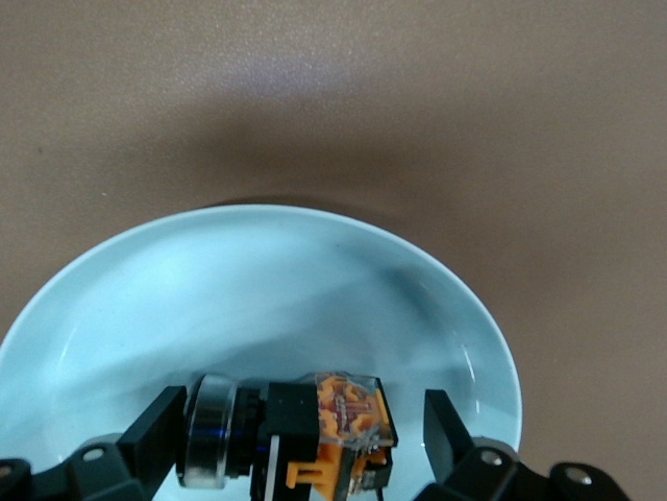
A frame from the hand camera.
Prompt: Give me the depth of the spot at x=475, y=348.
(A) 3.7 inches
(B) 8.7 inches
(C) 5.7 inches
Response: C

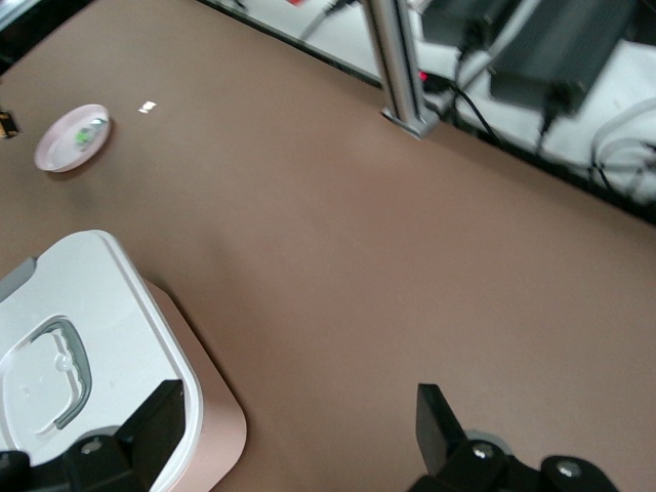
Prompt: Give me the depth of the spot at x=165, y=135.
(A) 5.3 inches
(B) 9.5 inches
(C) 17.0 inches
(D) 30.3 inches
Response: D

